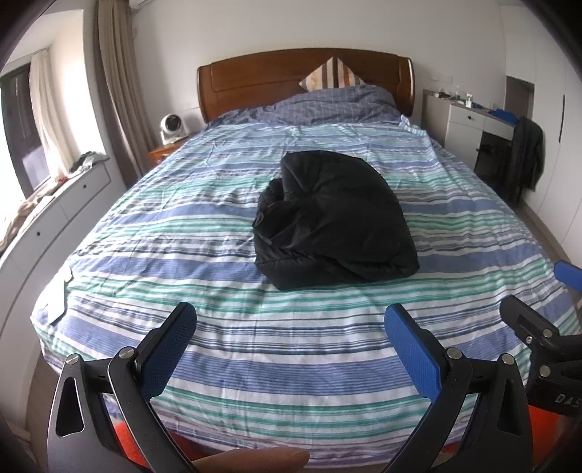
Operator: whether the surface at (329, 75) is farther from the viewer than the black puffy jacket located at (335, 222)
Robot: Yes.
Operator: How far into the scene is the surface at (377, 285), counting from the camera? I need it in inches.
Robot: 13.9 in.
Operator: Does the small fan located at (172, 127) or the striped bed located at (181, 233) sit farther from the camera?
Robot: The small fan.
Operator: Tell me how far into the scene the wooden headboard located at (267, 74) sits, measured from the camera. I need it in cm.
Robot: 142.5 cm.
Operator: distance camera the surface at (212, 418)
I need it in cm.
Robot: 21.2 cm.
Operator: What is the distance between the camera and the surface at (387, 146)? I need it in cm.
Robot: 91.5 cm.
